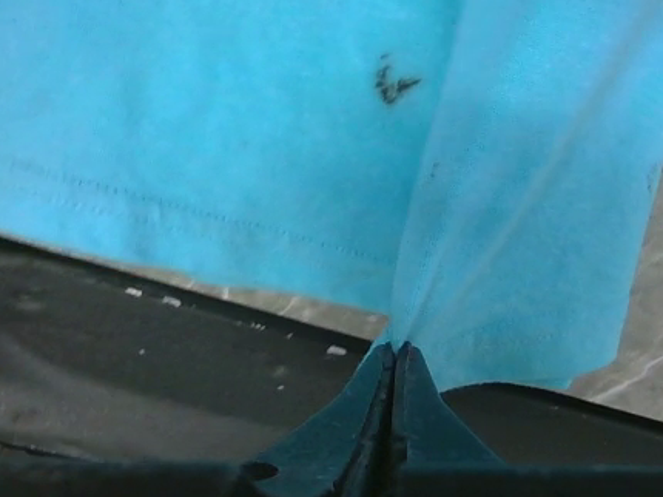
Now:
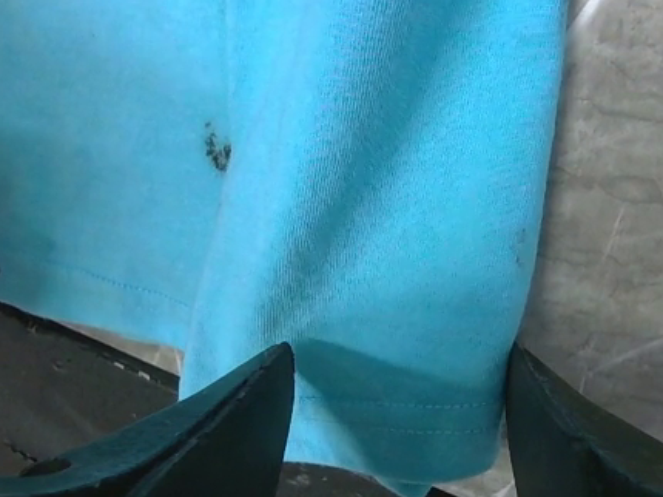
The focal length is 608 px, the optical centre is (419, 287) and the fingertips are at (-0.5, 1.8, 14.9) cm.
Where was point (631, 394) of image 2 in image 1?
out of view
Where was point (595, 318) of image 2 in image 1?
[659, 222]
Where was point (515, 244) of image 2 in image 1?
[650, 174]
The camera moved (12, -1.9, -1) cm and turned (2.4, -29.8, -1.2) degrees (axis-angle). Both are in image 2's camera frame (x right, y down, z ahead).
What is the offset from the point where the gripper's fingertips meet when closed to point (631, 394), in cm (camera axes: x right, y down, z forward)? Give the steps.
Same point in image 1: out of view, so can't triangulate
Estimated depth ≈ 14.2 cm
Right of the camera = (x - centre x) * depth / focal length = (631 - 419) * 14.2 / 608 = 5.0 cm
Down from the camera = (y - centre y) * depth / focal length = (394 - 287) * 14.2 / 608 = 2.5 cm
Offset = (right, down, depth) - fingertips = (5.0, 2.5, 14.2) - (-0.5, 1.8, 14.9) = (5.5, 0.7, -0.7) cm
Would the fingertips close on that exact spot? no
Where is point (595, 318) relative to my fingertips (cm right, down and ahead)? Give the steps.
Same point in image 1: (659, 222)
Lens distortion: small
With the camera's turn undone = (659, 222) rotated by (-2.4, 29.8, 1.2) degrees = (1178, 235)
Parallax in x = 1178 - 595 = 583 px
Pixels from centre = 1178 - 419 = 759 px
Depth = (focal length * move right - pixels from centre * move ahead) / parallax = (608 * 12 - 759 * (-1)) / 583 = (7296 - (-759)) / 583 = 8055 / 583 = 13.8 cm
Right of the camera = (x - centre x) * depth / focal length = (595 - 419) * 13.8 / 608 = 4.0 cm
Down from the camera = (y - centre y) * depth / focal length = (318 - 287) * 13.8 / 608 = 0.7 cm
Offset = (right, down, depth) - fingertips = (4.0, 0.7, 13.8) - (-0.5, 1.8, 14.9) = (4.5, -1.1, -1.1) cm
Would the fingertips close on that exact spot? maybe
